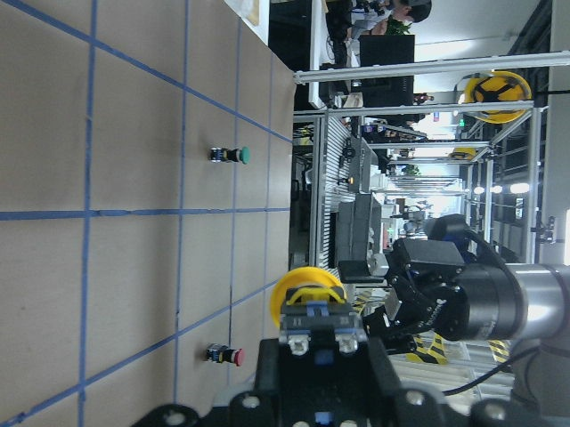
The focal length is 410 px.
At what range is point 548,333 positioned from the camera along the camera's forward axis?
416mm

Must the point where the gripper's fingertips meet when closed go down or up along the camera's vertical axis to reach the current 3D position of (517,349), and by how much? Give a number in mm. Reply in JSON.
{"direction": "down", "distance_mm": 109}

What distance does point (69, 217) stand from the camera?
54.1 cm

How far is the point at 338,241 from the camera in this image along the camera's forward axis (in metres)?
2.237

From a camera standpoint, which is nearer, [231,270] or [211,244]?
[211,244]

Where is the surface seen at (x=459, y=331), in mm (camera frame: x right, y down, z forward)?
(159, 108, 383)

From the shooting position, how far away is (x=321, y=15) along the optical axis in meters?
2.114

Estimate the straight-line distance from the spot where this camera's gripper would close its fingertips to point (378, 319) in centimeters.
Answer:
25.3

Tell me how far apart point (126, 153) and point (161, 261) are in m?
0.208

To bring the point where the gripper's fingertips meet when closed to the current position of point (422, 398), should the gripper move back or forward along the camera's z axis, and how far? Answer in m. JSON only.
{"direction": "back", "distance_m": 0.049}

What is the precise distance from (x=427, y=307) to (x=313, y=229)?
5.449 ft

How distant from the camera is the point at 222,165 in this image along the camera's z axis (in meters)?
0.955

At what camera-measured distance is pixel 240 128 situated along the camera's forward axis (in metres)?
1.045

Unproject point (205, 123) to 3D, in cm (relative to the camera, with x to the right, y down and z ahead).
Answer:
(-17.4, -19.4, 87.1)

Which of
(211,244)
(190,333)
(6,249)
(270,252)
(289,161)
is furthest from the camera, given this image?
(289,161)

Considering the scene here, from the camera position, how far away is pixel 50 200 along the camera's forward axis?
0.512 metres

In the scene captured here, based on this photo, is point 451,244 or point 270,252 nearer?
point 451,244

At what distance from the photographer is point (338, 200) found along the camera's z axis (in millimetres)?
2350

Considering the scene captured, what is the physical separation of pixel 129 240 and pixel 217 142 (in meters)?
0.355

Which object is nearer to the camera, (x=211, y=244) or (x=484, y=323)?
(x=484, y=323)

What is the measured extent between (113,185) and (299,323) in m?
0.545

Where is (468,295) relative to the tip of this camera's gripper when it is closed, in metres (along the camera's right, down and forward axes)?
(0.150, 0.015, 0.211)

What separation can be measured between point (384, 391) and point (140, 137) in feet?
2.112

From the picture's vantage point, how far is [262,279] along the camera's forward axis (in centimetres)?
123.5

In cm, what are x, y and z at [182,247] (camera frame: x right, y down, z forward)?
(-20.6, 6.4, 80.5)

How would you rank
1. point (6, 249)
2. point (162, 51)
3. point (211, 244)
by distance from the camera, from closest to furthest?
point (6, 249), point (162, 51), point (211, 244)

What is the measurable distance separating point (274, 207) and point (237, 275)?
321mm
